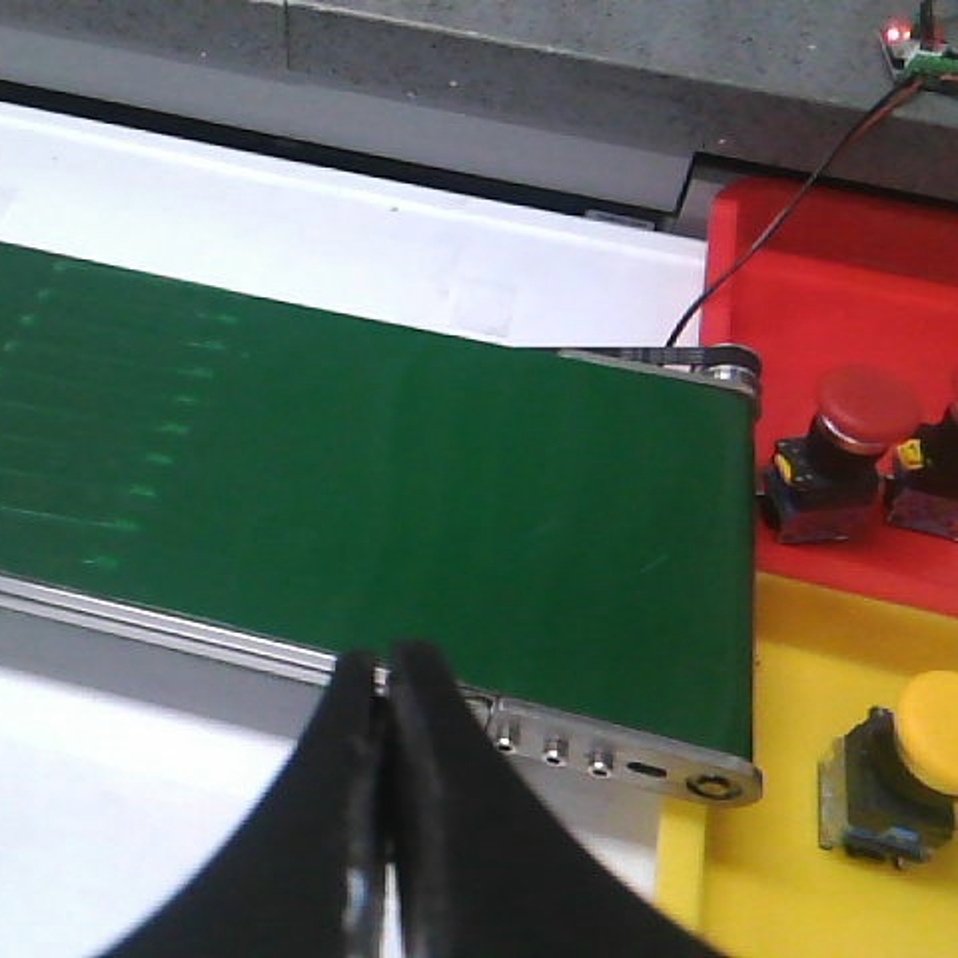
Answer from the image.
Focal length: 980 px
the yellow tray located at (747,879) lateral side vs the fingertips = right
approach-axis distance from the fingertips to the yellow tray (millimetres) = 166
TCP vertical move in camera frame for the yellow tray = down
